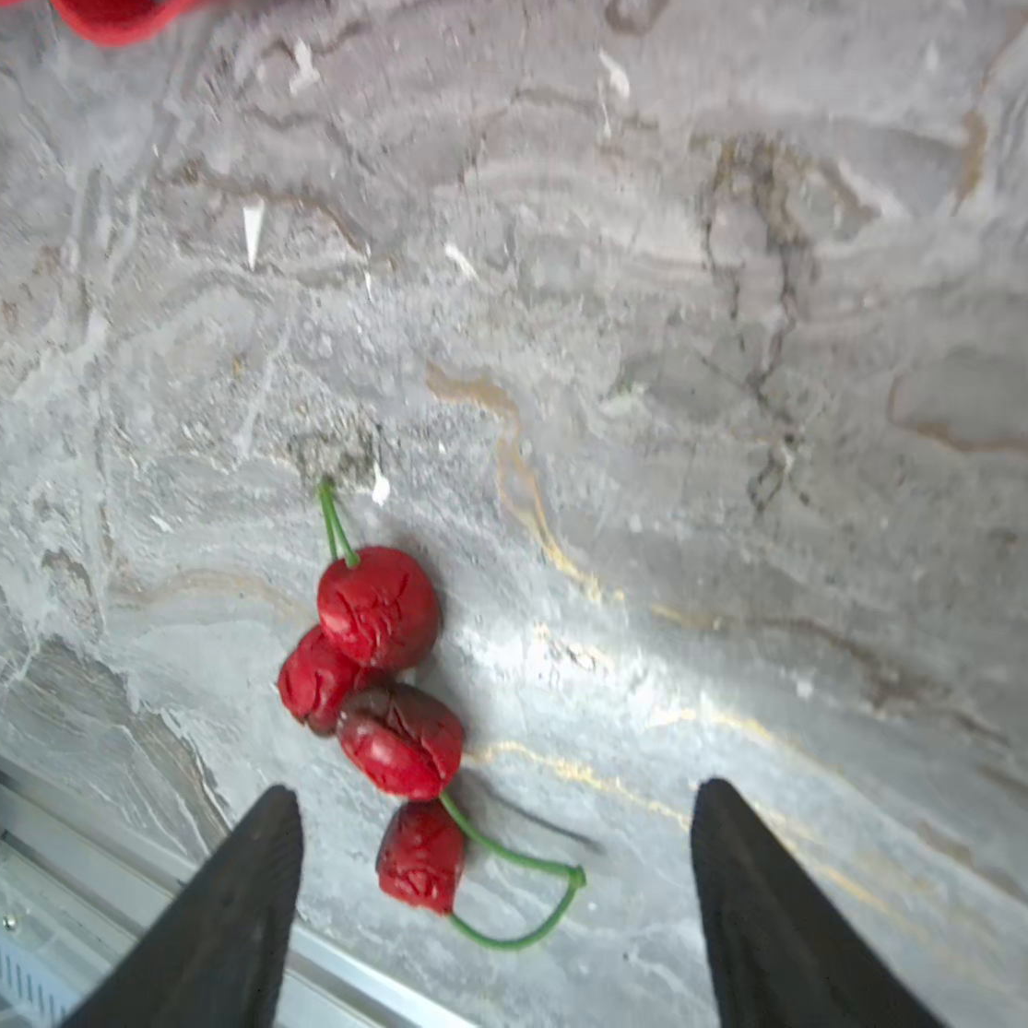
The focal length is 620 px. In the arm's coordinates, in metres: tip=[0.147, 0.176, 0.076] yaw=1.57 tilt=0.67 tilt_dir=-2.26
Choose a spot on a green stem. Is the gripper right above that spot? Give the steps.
Green stem: pixel (327, 491)
Where the gripper would land: (625, 671)
Gap right in the image ≈ -0.094 m
Gap up in the image ≈ 0.037 m
Image right, in the arm's axes = (cos(yaw), sin(yaw)) = (cos(1.57), sin(1.57)) = (0.001, 1.000)
Image up, in the arm's axes = (-sin(yaw), cos(yaw)) = (-1.000, 0.001)
Move = gap right * image right + gap up * image up = -0.094 * (0.001, 1.000) + 0.037 * (-1.000, 0.001) = (-0.037, -0.094) m
Target = tip + move = (0.147, 0.176) + (-0.037, -0.094) = (0.110, 0.082) m
Length of the move = sqrt((-0.037)^2 + (-0.094)^2) = 0.101 m
Lined up (within 0.02 m)? 0.101 >= 0.02, so no
